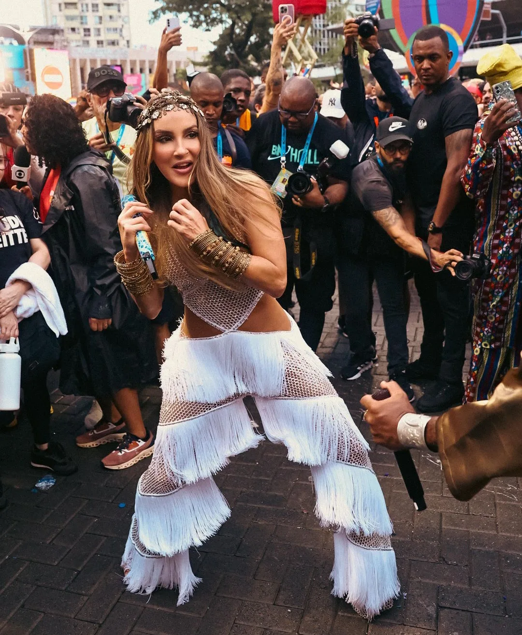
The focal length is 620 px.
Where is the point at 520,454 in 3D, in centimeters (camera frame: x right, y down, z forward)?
(58, 31, 140)

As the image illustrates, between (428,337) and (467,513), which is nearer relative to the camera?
(467,513)

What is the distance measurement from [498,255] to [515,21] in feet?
90.8

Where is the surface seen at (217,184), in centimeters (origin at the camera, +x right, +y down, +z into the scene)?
(-16, -50, 231)

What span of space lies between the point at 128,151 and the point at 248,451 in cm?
245

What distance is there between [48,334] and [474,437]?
2.64m

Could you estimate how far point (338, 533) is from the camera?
2.55 meters

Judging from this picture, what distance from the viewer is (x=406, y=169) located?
432 centimetres

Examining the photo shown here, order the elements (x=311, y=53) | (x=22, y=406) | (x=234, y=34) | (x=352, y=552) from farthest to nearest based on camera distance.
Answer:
(x=234, y=34)
(x=311, y=53)
(x=22, y=406)
(x=352, y=552)

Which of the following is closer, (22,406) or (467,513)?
(467,513)

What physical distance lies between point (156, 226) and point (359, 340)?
2.72 meters

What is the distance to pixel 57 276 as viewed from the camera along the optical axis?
12.4 ft

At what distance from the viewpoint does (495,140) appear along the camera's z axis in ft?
11.7

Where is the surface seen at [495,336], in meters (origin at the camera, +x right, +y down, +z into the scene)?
(1.46, 0.12, 3.88)

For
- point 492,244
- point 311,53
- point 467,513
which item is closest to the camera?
point 467,513

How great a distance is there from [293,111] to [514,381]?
11.0ft

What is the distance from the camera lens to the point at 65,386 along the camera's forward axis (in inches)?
157

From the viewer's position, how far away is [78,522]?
3270mm

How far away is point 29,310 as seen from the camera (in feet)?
11.2

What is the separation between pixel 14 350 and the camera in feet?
10.6

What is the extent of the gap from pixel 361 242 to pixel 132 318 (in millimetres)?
1846

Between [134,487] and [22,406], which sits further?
[22,406]

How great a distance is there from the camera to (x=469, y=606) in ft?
8.38
